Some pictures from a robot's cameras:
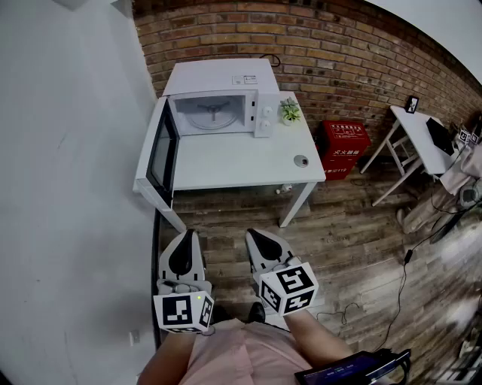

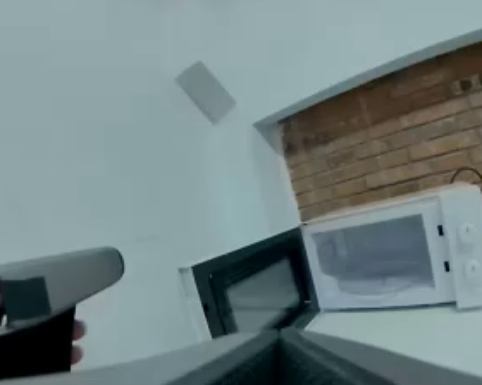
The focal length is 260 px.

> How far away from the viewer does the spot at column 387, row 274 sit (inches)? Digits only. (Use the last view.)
23.3
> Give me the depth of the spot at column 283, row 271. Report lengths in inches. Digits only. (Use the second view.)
22.4
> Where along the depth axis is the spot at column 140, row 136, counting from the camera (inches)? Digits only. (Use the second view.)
31.7
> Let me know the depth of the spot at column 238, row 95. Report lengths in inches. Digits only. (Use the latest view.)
38.6
